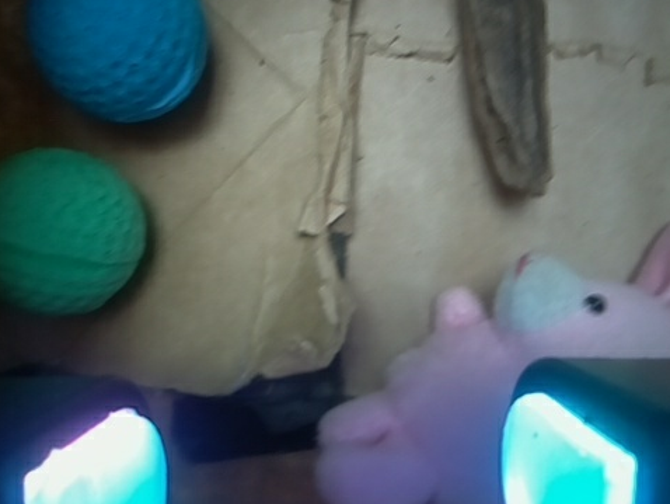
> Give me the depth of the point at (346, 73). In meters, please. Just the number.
0.116
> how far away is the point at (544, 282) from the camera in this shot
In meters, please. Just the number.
0.096
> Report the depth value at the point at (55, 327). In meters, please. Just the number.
0.126
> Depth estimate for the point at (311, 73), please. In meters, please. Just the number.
0.118
